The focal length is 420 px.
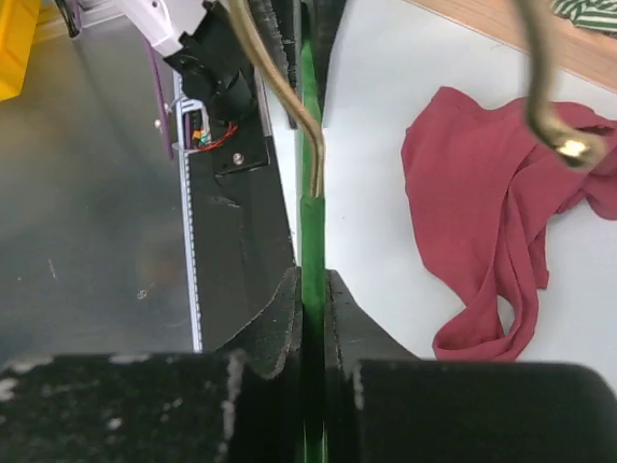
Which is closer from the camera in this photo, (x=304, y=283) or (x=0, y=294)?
(x=304, y=283)

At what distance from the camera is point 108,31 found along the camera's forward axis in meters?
0.69

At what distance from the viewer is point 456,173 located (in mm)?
442

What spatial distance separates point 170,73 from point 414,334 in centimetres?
50.4

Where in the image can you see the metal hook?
(540, 72)

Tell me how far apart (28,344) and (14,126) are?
35.0cm

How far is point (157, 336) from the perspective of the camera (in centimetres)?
48.4

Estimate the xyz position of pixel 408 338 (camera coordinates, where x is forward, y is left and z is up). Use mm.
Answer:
(429, -103, -110)

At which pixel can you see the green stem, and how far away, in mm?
[311, 233], 111 mm

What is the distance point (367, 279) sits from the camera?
1.509 feet

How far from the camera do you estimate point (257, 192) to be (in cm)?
52.5

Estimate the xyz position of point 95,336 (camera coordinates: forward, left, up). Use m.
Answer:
(0.500, 0.251, -0.124)

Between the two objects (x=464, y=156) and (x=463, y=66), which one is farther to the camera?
(x=463, y=66)

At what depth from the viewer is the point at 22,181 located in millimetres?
611

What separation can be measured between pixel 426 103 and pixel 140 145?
0.39 meters

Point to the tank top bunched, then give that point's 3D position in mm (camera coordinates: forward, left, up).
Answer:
[487,180], at (424, -183, 52)

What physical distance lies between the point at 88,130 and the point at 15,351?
1.026ft

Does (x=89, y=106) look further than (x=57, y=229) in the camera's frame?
Yes

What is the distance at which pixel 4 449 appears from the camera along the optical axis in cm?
3.1

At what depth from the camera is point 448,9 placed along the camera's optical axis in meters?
0.55
